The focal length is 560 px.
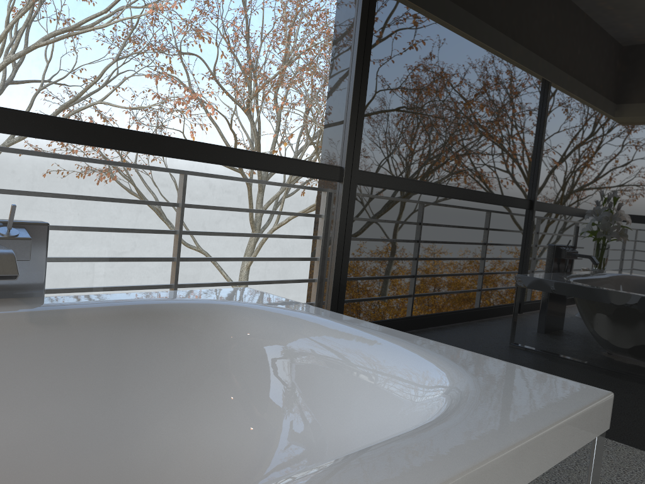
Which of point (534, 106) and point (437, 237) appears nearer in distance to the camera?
point (534, 106)

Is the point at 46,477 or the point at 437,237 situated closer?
the point at 46,477

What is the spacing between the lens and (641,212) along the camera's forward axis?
2273mm

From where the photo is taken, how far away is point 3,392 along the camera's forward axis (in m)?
1.36

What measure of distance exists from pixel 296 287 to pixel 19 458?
381cm

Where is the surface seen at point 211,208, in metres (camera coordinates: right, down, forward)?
(-1.22, -0.31, 6.18)

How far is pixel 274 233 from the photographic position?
4.97 meters

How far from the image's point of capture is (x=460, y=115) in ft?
9.40

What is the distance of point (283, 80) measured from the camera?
16686mm

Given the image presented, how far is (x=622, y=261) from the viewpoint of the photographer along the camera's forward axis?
7.61ft

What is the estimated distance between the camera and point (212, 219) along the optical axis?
4436 millimetres

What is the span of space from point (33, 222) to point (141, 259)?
4053 millimetres

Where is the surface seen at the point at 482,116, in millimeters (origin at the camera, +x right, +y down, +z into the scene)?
(794, -597, 2779)

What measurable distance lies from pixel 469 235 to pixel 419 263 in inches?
13.1

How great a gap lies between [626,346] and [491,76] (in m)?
1.38

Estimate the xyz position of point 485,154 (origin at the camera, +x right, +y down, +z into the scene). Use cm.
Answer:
(81, -41, 276)

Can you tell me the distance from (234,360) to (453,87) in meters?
1.90

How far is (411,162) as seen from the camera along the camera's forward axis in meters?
3.07

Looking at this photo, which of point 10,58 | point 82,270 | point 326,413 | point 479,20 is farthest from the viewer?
point 10,58

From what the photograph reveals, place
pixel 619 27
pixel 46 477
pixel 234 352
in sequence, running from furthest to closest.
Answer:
1. pixel 619 27
2. pixel 234 352
3. pixel 46 477

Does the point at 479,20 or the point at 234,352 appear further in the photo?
the point at 479,20

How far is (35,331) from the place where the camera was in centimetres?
144

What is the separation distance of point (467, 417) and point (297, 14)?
16737 mm
